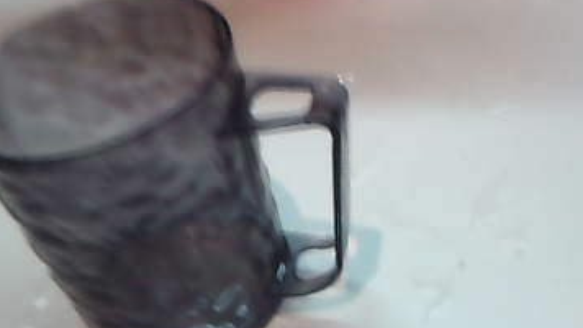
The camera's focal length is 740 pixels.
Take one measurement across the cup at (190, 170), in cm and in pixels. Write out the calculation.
Real size ≈ 11.2 cm
Edge pixels: (74, 7), (281, 298)
Size in pixels = √((281 - 74)² + (298 - 7)²) = 357 px
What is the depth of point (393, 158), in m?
0.29
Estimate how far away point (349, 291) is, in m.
0.25
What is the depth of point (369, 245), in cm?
26.5
